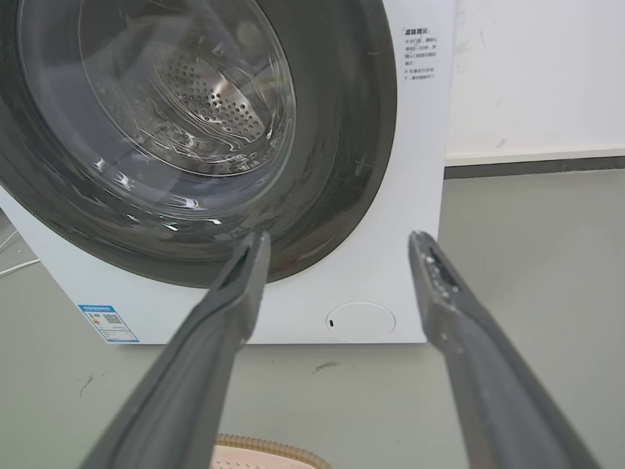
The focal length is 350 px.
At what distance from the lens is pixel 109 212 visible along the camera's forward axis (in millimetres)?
482

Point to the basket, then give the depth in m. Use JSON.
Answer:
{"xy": [268, 461], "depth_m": 0.423}

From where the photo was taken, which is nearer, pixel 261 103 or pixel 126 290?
pixel 261 103

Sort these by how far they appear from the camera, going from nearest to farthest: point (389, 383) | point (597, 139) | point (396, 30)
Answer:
point (396, 30)
point (389, 383)
point (597, 139)

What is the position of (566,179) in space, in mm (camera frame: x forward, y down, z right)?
(976, -158, 737)

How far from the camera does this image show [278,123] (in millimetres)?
416

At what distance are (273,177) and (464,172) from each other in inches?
32.42

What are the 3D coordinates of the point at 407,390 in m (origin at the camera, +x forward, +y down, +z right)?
(0.594, 0.261, 0.160)

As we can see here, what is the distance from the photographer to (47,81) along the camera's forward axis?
1.348ft

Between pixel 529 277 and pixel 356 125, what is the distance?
607mm

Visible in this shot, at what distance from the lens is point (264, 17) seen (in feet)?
1.023

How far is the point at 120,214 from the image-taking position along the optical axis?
0.484m

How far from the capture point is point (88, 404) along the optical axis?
2.205 feet

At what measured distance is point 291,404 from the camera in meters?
0.613

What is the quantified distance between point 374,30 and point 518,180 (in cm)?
93.2

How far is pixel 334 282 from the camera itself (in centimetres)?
54.7

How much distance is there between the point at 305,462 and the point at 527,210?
2.717ft

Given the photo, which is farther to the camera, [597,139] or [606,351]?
[597,139]
